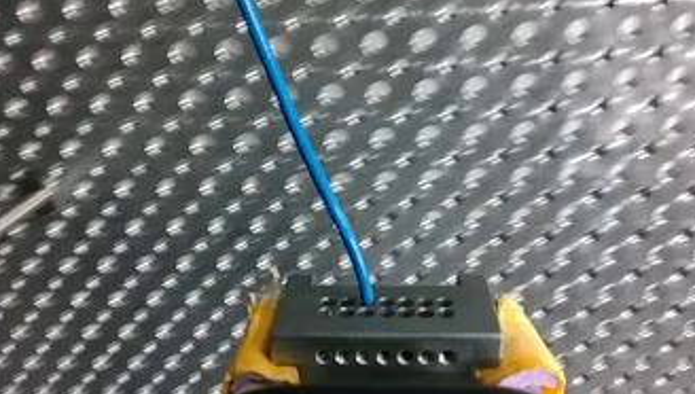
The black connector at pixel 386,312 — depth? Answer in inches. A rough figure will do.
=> 5 inches.
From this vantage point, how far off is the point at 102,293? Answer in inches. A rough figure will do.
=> 13 inches.
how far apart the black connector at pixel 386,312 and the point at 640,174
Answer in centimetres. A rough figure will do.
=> 19 centimetres.
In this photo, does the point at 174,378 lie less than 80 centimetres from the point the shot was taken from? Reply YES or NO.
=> YES.
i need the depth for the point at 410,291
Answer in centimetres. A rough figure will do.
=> 12 centimetres.
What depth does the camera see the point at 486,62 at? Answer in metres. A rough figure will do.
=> 0.26 metres.
